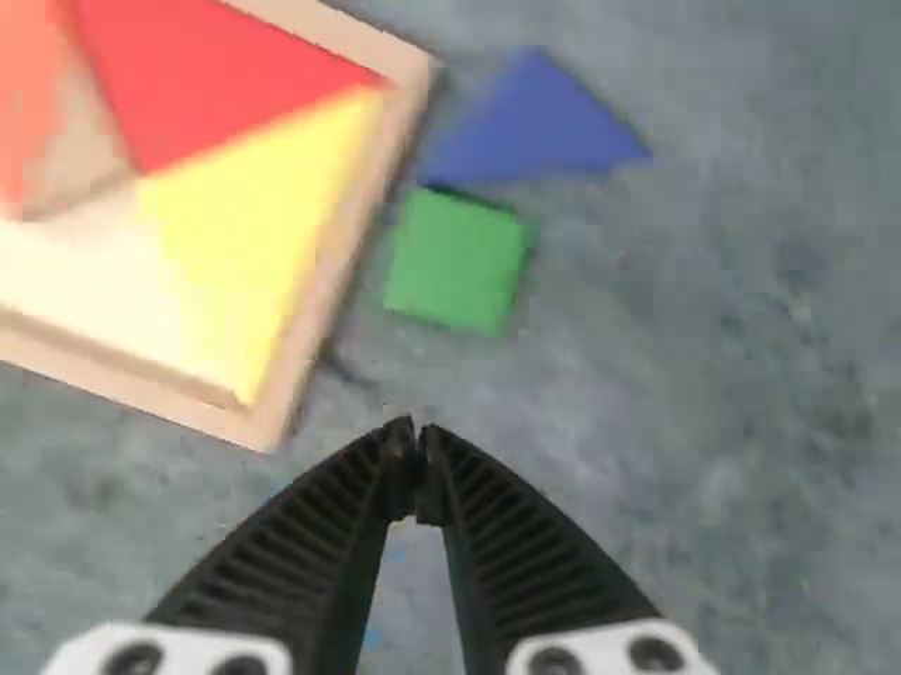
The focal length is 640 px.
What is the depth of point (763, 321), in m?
0.191
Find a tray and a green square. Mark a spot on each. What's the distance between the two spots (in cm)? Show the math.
Tray: pixel (296, 381), depth: about 18.3 cm
Green square: pixel (456, 260), depth: about 17.9 cm
Gap across the image: about 5.7 cm
Depth gap = 18.3 - 17.9 = 0.4 cm
Total distance = sqrt(gap across the image^2 + depth gap^2) = sqrt(5.7^2 + 0.4^2) = 5.7 cm
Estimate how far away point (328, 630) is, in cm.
8.1
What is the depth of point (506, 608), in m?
0.083
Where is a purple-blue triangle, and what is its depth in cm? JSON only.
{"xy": [532, 121], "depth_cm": 17.2}
